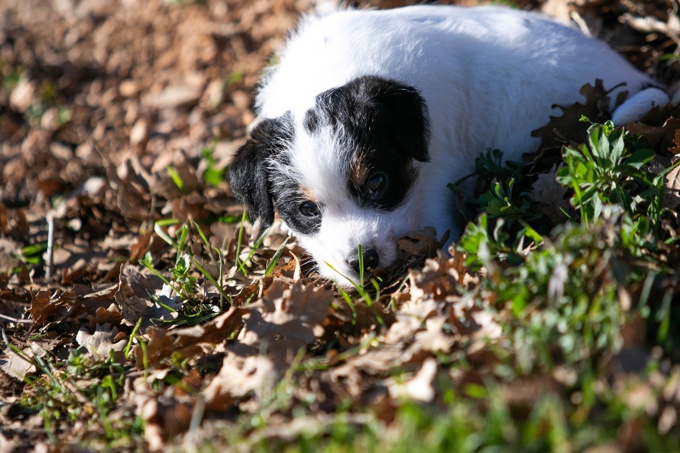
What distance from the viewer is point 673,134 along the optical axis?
332cm

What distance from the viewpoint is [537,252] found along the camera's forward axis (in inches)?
101

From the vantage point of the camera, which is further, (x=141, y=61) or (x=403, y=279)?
(x=141, y=61)

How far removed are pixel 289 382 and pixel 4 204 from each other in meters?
4.45

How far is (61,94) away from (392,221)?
5.97 metres

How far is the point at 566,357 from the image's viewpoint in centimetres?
209

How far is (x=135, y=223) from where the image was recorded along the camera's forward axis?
15.7 ft

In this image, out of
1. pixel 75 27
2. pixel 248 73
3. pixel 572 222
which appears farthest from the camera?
pixel 75 27

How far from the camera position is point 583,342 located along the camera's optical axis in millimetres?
2111

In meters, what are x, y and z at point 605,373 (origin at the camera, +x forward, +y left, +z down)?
(1.97, -0.86, 0.47)

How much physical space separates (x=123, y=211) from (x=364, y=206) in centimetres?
220

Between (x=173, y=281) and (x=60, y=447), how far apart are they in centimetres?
129

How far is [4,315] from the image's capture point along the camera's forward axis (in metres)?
3.71

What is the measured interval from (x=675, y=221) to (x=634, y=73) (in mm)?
1777

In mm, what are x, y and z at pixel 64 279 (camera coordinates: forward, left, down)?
(4188, 1892, 367)

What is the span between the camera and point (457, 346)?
2402 mm

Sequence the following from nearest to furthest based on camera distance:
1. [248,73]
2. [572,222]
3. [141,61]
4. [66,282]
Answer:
[572,222]
[66,282]
[248,73]
[141,61]

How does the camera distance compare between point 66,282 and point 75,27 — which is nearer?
point 66,282

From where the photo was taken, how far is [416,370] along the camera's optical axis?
233 cm

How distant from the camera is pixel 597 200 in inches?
108

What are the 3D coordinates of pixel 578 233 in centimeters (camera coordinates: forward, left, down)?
(231, -90, 3)

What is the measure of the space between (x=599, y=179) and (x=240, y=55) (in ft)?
16.3

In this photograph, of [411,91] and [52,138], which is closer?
[411,91]
